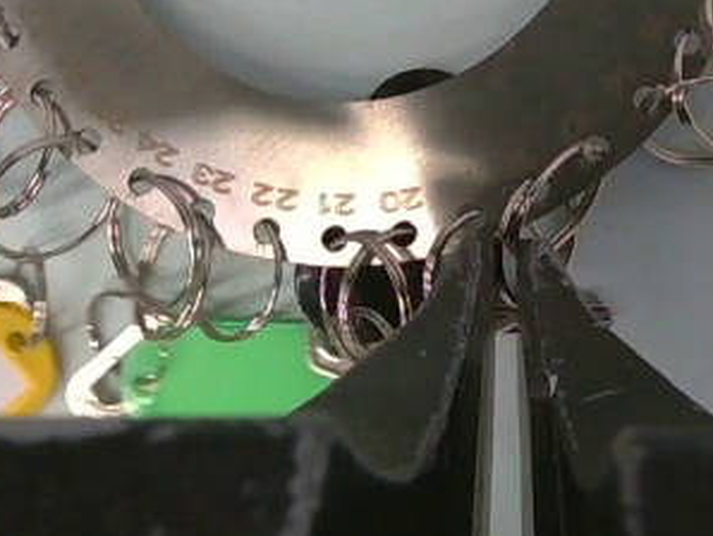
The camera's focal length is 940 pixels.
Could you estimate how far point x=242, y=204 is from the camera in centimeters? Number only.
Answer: 16.4
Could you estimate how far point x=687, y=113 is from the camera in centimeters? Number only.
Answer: 15.3
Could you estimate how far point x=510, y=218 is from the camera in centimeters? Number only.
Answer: 15.4
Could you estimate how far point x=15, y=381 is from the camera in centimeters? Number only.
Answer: 17.6
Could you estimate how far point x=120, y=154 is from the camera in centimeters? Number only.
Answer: 16.7
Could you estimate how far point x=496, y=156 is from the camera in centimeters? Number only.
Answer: 15.5
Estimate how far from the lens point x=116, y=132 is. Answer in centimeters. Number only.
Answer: 16.7
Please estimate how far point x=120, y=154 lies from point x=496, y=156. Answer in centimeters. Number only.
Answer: 6.4
